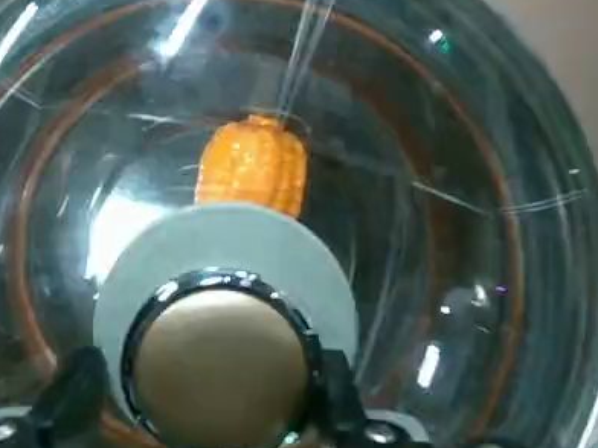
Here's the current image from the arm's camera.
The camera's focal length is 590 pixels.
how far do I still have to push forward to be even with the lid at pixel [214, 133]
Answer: ~5.5 centimeters
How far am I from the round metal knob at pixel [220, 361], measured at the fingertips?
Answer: ~2.5 centimeters
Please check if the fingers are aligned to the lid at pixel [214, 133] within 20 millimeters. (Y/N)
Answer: N
